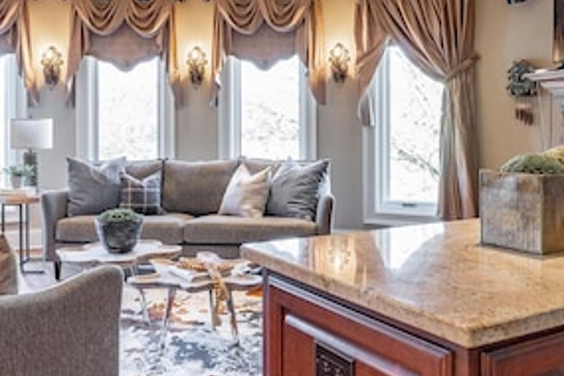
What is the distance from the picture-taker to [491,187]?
5.34ft

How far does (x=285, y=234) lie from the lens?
4.77 m

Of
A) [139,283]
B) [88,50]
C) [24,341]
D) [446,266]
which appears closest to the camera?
[446,266]

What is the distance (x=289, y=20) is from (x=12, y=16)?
258cm

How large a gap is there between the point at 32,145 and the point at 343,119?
2830 mm

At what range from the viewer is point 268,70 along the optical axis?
617 cm

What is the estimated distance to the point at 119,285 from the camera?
2372 millimetres

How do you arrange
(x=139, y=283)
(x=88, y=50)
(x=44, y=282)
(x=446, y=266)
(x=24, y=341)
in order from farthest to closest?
(x=88, y=50) > (x=44, y=282) > (x=139, y=283) > (x=24, y=341) > (x=446, y=266)

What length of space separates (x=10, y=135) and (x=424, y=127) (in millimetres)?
3691

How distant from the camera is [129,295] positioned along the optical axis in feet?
14.9

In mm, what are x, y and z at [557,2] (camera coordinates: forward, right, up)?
(4561, 1990, 1352)

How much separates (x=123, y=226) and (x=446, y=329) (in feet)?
9.44

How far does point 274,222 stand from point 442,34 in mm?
2250

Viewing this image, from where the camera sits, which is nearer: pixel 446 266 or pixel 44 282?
pixel 446 266

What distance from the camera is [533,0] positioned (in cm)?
514

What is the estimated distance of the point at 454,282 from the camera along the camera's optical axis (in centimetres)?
129

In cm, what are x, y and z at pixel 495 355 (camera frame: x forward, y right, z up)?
(107, 34, -27)

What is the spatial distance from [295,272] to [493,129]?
4.48 m

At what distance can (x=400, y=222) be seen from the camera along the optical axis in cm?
597

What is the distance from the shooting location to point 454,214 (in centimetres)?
547

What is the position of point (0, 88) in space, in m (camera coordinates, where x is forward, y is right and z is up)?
(5.88, -2.70, 0.97)

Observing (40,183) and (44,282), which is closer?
(44,282)

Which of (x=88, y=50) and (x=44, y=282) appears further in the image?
(x=88, y=50)
